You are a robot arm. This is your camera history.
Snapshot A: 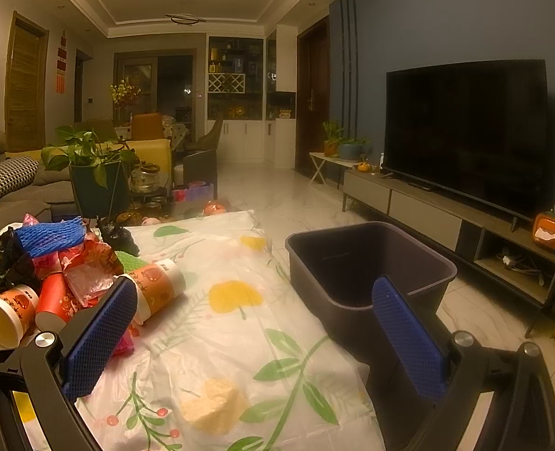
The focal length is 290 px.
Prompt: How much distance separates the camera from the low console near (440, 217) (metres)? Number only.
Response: 1.38

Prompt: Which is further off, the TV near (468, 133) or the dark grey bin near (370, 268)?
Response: TV

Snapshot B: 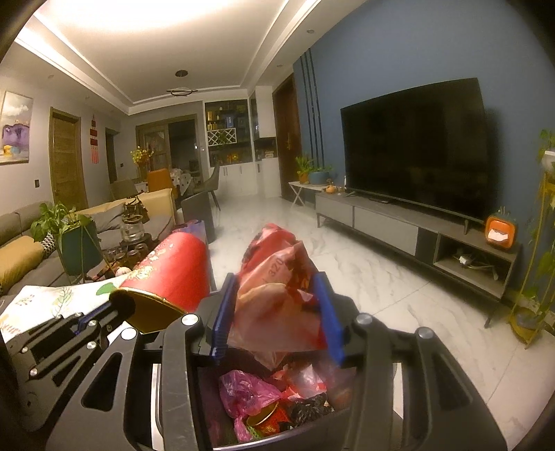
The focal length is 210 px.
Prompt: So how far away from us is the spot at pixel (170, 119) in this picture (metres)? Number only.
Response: 3.94

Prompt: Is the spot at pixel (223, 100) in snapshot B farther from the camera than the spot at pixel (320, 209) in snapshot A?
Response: yep

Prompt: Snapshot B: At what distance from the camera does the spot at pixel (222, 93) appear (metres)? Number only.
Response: 3.99

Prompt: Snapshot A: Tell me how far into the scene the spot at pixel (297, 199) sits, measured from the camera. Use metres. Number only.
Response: 2.86

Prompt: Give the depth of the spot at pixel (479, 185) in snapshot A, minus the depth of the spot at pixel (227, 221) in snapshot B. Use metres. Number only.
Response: -1.61

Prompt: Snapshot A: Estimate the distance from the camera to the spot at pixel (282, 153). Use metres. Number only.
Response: 4.47

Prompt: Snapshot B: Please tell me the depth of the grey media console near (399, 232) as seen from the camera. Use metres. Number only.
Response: 1.20

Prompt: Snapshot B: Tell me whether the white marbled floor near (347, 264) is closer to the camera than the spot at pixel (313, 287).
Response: nope

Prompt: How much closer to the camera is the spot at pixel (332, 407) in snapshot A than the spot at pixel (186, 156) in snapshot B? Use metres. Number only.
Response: 4.09

